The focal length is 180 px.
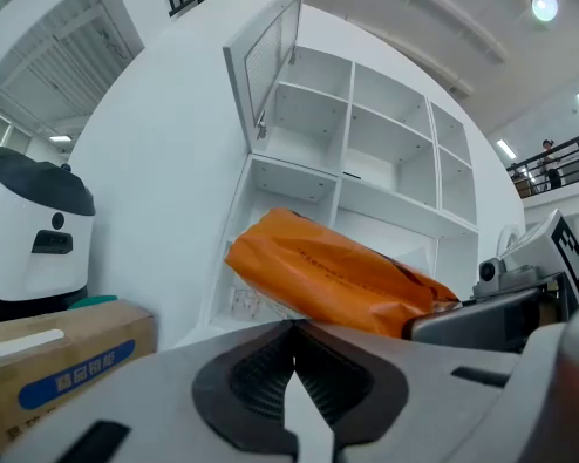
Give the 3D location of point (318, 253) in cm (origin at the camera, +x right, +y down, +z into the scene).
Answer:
(1.9, 1.5, 11.8)

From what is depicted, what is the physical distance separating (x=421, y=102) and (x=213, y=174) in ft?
3.50

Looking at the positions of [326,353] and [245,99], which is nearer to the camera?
[326,353]

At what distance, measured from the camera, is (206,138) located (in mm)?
741

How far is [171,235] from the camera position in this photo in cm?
67.5

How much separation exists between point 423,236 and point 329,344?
0.96m

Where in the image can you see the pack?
(334, 277)

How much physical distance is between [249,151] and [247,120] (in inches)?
4.39

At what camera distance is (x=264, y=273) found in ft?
0.37

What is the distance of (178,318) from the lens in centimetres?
62.7

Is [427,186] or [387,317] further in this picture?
[427,186]

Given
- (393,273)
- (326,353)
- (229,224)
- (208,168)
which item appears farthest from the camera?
(208,168)

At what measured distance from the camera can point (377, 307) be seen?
9.1 centimetres

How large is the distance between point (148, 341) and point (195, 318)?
0.21 metres

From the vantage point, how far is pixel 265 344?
0.08 metres

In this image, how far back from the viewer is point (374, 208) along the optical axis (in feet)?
2.12

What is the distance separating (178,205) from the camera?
69.3 cm

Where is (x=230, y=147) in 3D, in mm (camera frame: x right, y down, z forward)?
(-270, -387, 744)
